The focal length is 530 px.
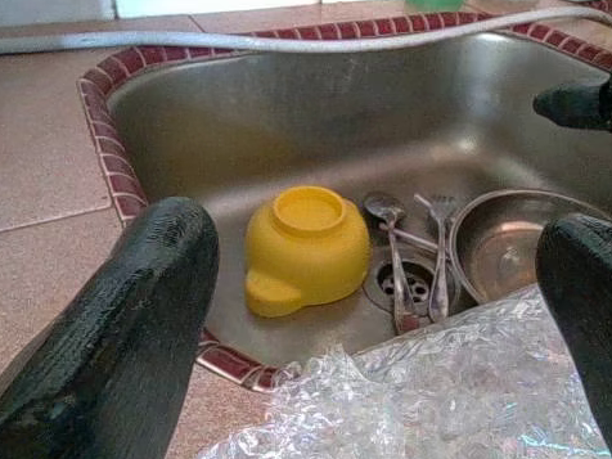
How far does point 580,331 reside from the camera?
0.085 meters

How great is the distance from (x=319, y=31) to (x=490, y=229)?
23.4cm

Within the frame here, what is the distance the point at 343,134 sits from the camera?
0.499 meters

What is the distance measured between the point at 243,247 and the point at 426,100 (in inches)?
9.37

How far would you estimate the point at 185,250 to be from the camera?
85 mm

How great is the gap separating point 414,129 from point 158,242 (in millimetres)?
481

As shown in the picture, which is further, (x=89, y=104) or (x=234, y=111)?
(x=234, y=111)

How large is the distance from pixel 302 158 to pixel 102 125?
0.224 metres

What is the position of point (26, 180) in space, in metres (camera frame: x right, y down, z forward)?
(-0.134, -0.024, 0.258)

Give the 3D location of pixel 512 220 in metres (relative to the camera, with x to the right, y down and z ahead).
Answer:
(0.191, -0.008, 0.464)

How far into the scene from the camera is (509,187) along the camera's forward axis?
1.716 feet

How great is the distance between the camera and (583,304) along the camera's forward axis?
8.4 cm

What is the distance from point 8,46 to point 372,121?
0.994ft

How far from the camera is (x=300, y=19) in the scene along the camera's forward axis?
475 mm

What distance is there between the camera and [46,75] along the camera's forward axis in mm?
349

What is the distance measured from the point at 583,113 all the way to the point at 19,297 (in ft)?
0.970

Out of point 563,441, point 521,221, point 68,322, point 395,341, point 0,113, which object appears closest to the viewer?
point 68,322

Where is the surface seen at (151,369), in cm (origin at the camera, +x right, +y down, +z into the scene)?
(-2.1, 1.9, 7.3)

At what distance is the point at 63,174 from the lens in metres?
0.263

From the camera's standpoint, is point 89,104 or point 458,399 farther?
point 89,104

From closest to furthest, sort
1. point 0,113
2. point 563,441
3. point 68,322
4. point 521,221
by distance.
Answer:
point 68,322 → point 563,441 → point 0,113 → point 521,221

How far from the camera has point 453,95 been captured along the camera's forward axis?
523mm

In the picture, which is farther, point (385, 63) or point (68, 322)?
point (385, 63)
